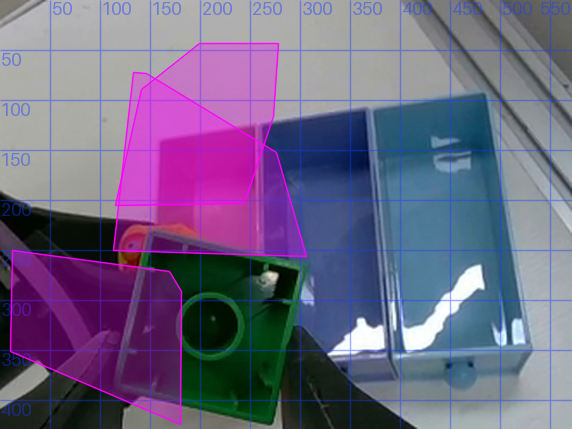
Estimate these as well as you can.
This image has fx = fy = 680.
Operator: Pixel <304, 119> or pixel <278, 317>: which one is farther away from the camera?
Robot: Farther: pixel <304, 119>
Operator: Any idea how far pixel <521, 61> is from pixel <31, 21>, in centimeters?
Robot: Around 45.1 cm.
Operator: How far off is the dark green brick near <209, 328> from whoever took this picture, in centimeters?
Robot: Around 13.4 cm.
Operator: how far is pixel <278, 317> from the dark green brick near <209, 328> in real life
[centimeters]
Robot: That's roughly 1.4 cm.
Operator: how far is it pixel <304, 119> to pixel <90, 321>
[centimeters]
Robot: approx 23.0 cm
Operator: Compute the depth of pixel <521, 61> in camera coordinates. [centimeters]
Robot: Roughly 54.6 cm.
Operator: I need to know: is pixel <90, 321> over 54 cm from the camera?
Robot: No.
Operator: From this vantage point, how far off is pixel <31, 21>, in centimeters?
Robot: It's 66.1 cm away.
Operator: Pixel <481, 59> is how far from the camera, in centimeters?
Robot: It's 54.8 cm away.
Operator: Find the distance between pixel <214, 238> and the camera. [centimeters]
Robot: I'd estimate 51.5 cm.
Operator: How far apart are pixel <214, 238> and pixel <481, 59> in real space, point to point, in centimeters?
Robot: About 24.9 cm apart.
